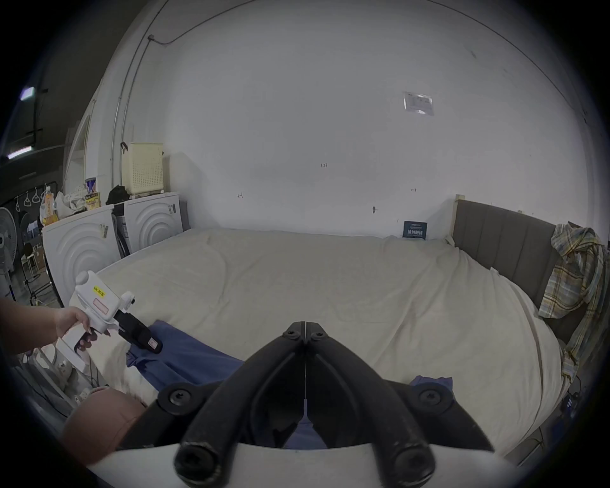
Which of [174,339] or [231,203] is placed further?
[231,203]

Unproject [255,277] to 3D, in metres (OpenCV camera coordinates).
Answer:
(-0.173, 0.116, 0.618)

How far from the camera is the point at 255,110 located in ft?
3.574

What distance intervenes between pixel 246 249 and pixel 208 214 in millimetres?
838

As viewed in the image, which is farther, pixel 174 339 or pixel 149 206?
pixel 149 206

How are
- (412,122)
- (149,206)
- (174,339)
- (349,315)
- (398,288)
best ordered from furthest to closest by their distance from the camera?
(149,206) → (412,122) → (398,288) → (349,315) → (174,339)

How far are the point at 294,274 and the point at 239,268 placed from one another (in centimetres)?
22.0

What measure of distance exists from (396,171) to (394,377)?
3.771 feet

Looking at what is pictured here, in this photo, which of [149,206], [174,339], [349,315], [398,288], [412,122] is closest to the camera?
[174,339]

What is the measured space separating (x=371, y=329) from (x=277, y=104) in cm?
143.1

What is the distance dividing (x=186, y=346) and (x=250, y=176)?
1.220 m

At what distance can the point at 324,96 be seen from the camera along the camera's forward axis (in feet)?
3.173

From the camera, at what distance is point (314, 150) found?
1.107m

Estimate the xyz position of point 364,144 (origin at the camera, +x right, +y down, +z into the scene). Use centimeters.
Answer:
(38.9, -65.4, 102.2)

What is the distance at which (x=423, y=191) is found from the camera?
40.07 inches

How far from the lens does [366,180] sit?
1.095 meters

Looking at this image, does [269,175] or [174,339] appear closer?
[174,339]

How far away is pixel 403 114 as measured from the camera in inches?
34.97

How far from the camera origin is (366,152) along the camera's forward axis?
1037 mm

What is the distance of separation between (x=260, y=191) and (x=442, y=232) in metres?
1.374

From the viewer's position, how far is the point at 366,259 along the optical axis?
2.550ft

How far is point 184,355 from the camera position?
269 mm

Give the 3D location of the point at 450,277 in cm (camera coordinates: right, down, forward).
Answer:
(55.8, 12.7, 54.0)
